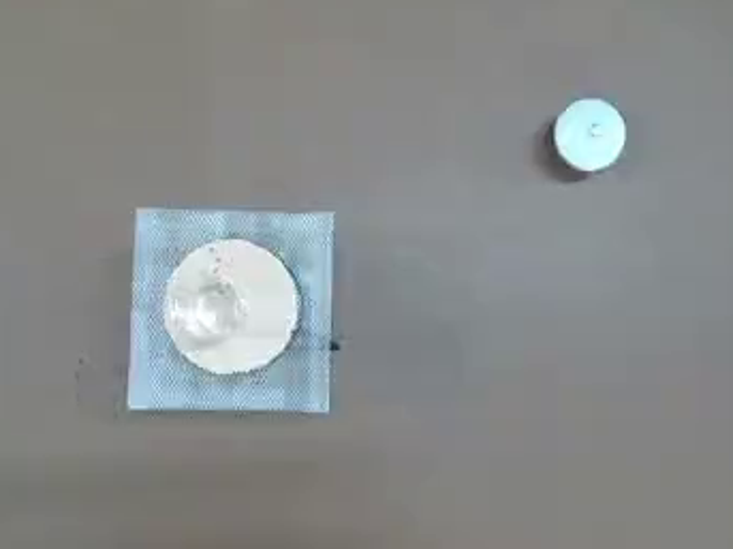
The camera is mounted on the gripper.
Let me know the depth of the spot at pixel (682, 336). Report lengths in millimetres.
638 mm from the camera.

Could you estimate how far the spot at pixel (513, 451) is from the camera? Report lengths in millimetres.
It's about 632 mm away.

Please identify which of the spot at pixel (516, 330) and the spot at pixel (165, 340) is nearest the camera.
The spot at pixel (165, 340) sits closer.

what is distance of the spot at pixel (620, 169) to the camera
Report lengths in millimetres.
Estimated at 647 mm.

